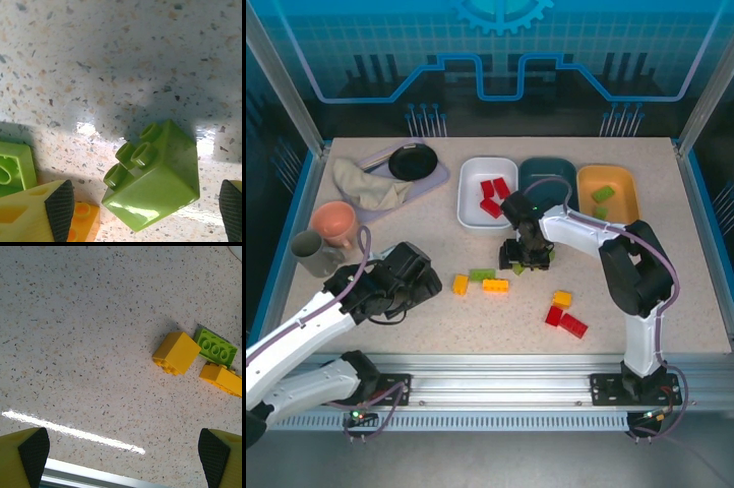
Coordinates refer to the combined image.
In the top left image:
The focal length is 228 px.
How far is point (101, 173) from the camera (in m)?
0.12
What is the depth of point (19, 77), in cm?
10.5
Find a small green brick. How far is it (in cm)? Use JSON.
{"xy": [154, 178], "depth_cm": 7.4}
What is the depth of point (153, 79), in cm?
9.4
